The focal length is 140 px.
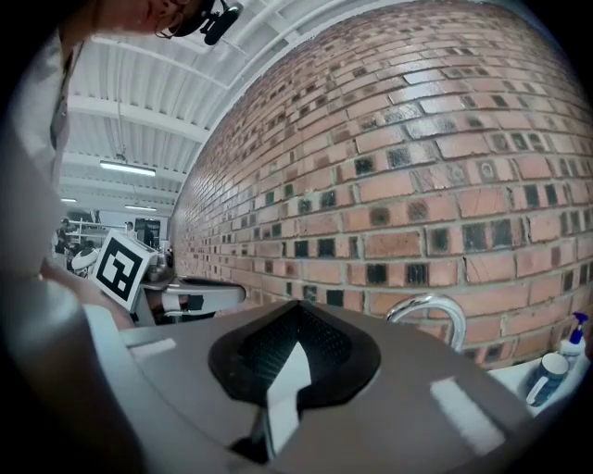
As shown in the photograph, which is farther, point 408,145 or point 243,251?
point 243,251

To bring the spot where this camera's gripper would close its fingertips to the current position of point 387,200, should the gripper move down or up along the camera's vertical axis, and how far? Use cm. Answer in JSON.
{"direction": "up", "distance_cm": 12.3}

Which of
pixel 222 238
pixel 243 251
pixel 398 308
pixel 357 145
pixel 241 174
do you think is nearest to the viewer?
pixel 398 308

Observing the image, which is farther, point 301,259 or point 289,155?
point 289,155

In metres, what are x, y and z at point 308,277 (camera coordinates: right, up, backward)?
(0.026, -0.117, -0.369)

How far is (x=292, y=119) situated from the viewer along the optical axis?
44.7 centimetres

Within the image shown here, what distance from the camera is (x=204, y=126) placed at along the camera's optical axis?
1609 mm

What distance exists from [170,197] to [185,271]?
3353mm

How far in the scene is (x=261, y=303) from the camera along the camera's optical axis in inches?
19.30

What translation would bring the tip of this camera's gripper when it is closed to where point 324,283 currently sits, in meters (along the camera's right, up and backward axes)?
(0.073, -0.072, -0.230)

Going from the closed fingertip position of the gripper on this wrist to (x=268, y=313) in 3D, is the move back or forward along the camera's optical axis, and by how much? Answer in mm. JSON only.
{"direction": "back", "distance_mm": 22}

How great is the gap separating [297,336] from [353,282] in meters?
0.229

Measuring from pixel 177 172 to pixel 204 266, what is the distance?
3.472 metres

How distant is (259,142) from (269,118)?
5.27 inches

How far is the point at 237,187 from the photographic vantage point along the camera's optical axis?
661 mm

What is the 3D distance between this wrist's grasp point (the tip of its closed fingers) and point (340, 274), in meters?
0.236

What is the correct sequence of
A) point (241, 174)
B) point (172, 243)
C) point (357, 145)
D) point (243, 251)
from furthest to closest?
1. point (172, 243)
2. point (241, 174)
3. point (243, 251)
4. point (357, 145)

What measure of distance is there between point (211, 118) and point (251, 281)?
2.391m

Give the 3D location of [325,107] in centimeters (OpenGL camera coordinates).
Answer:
(8.8, 40.8, -35.7)

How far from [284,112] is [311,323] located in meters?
0.698

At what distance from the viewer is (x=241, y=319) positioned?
0.239 ft

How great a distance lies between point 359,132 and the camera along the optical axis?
292 millimetres

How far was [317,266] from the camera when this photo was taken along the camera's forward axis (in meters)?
0.354

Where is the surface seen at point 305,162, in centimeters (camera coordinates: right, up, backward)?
(2.1, 21.7, -39.6)

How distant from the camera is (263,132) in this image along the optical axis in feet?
1.842

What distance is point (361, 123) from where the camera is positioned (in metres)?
0.288
